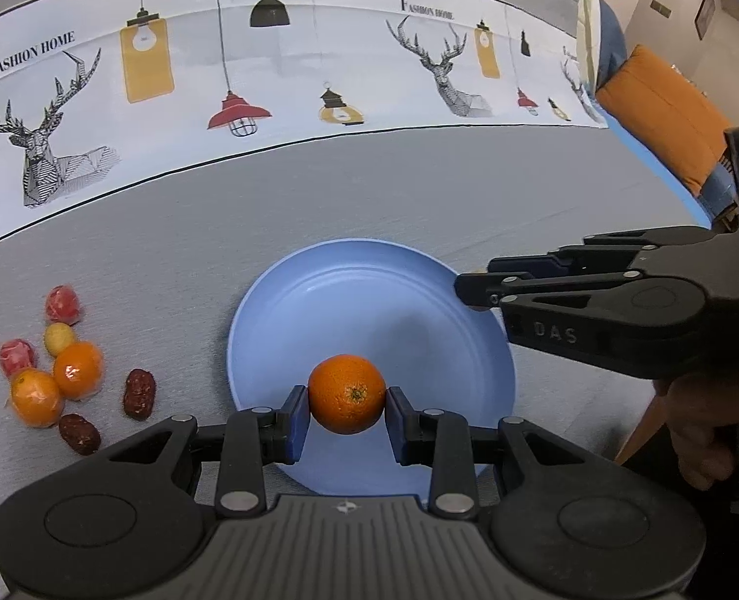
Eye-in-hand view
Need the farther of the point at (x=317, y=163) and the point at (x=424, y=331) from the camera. The point at (x=317, y=163)
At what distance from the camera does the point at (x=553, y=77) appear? Approximately 73.4 centimeters
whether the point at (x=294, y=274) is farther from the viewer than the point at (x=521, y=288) Yes
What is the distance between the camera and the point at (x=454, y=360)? Approximately 26.7 centimeters
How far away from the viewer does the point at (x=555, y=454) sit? Approximately 7.6 centimeters
